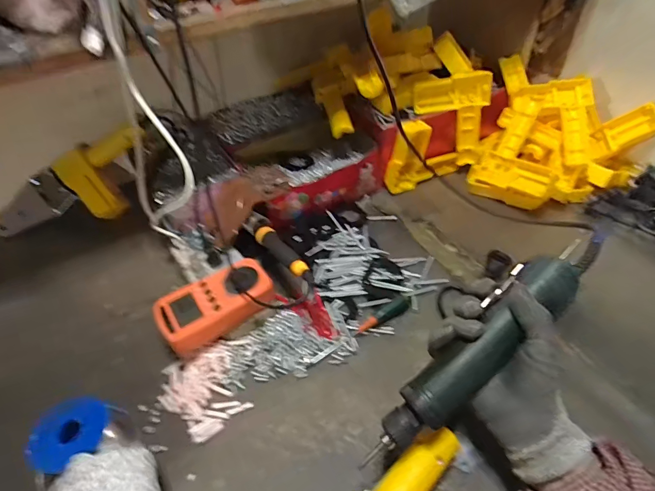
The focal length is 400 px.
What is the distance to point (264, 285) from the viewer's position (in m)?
0.463

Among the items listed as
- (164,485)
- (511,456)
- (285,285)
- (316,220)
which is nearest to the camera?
(511,456)

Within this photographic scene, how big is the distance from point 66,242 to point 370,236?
1.517 feet

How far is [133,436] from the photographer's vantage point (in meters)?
0.409

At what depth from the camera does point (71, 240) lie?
2.000 feet

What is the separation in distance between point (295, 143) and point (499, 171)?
0.356m

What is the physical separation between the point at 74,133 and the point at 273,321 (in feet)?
1.830

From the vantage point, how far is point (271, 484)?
373 millimetres

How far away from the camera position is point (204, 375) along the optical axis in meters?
0.449

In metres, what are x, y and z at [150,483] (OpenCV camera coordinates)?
(-0.139, 0.186, 0.312)

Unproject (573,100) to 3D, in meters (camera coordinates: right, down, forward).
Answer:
(0.388, -0.229, 0.628)

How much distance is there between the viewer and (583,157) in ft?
1.955

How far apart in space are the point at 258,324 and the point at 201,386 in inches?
3.68

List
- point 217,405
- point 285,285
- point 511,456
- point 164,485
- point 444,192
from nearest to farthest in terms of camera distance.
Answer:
point 511,456, point 164,485, point 217,405, point 285,285, point 444,192

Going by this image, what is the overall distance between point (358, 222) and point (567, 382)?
1.091 feet

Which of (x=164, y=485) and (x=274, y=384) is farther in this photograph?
(x=274, y=384)

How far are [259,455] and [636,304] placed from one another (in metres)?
0.576

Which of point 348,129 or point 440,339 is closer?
point 440,339

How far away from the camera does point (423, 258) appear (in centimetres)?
55.7

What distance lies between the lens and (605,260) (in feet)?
2.016

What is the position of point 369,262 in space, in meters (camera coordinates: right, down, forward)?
(0.057, 0.023, 0.546)

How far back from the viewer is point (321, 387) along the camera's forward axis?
444 millimetres

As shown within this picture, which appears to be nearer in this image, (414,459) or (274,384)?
(414,459)
